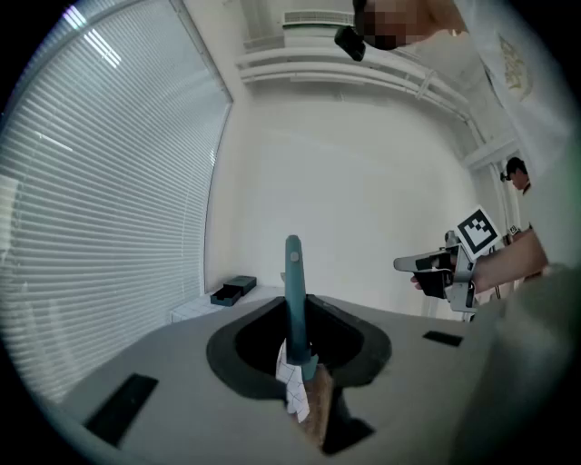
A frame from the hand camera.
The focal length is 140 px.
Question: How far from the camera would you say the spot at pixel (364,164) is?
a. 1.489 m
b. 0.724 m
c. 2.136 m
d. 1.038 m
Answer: d. 1.038 m

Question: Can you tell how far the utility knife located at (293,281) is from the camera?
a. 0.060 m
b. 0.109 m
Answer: b. 0.109 m

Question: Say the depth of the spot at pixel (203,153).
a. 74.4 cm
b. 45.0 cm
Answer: a. 74.4 cm

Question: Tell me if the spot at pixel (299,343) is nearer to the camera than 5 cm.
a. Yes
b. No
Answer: b. No

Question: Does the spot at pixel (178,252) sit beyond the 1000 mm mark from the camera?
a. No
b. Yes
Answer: a. No

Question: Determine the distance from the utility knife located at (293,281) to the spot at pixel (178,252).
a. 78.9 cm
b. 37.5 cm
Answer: a. 78.9 cm

